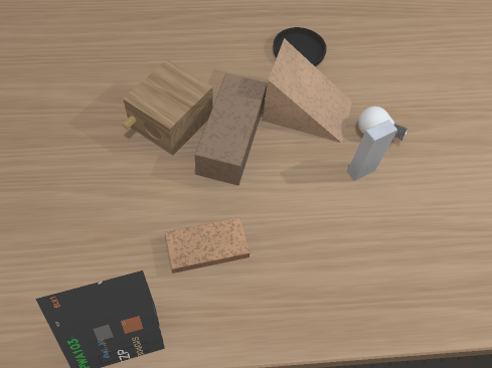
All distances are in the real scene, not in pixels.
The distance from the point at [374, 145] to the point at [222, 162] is 157mm.
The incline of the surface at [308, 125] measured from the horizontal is 90°.
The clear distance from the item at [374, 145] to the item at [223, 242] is 142mm.
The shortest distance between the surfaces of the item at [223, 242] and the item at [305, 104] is 140mm.
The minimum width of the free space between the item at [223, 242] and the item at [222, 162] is 45mm.
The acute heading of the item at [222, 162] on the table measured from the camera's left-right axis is 75°.
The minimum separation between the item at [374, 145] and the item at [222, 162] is 115mm.
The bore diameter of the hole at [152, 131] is 26mm.
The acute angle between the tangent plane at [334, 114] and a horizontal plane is 36°.
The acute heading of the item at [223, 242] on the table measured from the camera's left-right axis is 14°.
